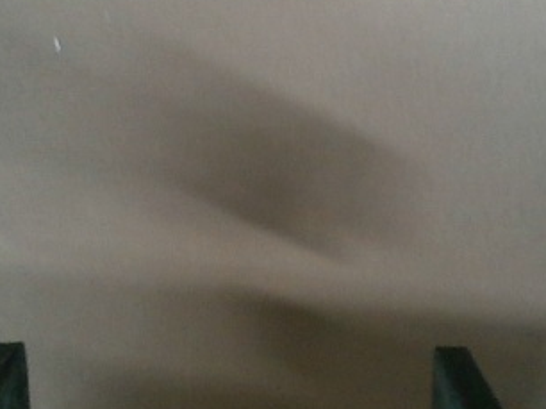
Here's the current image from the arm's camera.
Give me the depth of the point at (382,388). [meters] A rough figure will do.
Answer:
0.23 meters or so.
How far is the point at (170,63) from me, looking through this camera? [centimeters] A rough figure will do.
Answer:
I'd estimate 19 centimeters.
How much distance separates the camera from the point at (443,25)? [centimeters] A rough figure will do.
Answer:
Depth: 17 centimeters.
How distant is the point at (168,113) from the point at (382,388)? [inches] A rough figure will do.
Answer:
~4 inches
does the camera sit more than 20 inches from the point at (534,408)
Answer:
No.
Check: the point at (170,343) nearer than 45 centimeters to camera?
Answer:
Yes.
